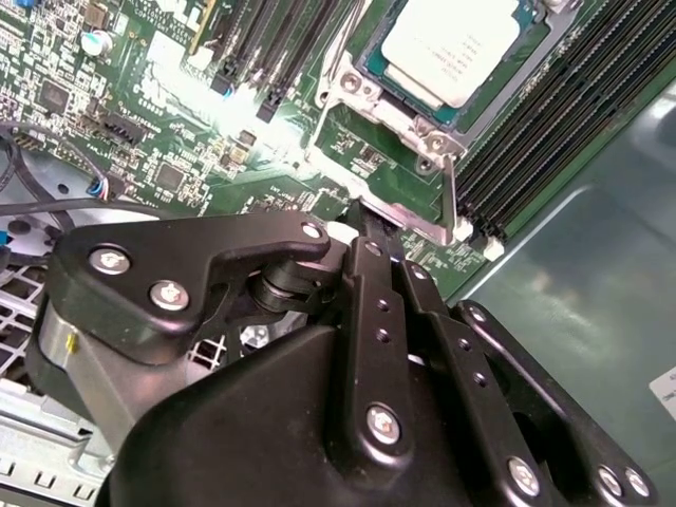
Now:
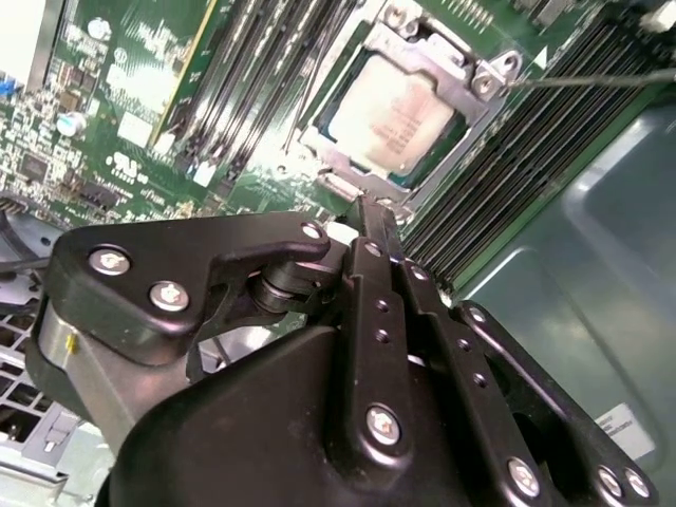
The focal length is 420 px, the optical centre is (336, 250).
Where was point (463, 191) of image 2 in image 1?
[522, 122]
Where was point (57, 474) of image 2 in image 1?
[79, 432]
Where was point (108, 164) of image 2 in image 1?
[135, 92]
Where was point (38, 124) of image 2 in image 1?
[60, 45]
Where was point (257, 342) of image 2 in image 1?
hidden
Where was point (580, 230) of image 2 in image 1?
[657, 159]
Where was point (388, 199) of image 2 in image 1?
[440, 131]
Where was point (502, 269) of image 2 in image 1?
[560, 212]
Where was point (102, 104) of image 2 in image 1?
[132, 20]
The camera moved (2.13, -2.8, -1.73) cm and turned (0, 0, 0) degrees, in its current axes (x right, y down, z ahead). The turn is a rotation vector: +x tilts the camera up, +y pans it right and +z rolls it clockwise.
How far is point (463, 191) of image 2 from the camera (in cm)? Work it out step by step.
In image 1: (522, 122)
Lens distortion: small
Corrected for the turn = (522, 122) rotated by (0, 0, 0) degrees = (522, 122)
Parallax in y = 122 - 191 = -69 px
Pixels from centre = 122 - 250 = -128 px
Depth = (focal length × move down - pixels from centre × move ahead) / parallax = (420 × (-2.8) - (-128) × (-1.73)) / (-69) = (-1176 - 221.44) / (-69) = -1397.44 / (-69) = 20.3 cm
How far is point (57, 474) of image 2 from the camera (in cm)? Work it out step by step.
In image 1: (79, 432)
Lens distortion: small
Corrected for the turn = (79, 432) rotated by (0, 0, 0) degrees = (79, 432)
Parallax in y = 432 - 474 = -42 px
Pixels from centre = 432 - 250 = 182 px
Depth = (focal length × move down - pixels from centre × move ahead) / parallax = (420 × (-2.8) - 182 × (-1.73)) / (-42) = (-1176 - (-314.86)) / (-42) = -861.14 / (-42) = 20.5 cm
